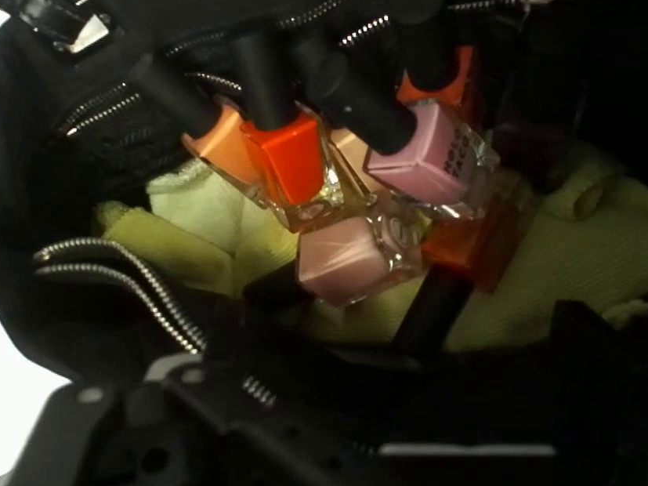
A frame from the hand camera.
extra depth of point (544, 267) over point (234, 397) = 4.8 inches
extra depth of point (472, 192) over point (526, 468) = 4.6 inches
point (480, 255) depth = 8.7 inches
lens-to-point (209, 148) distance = 8.6 inches
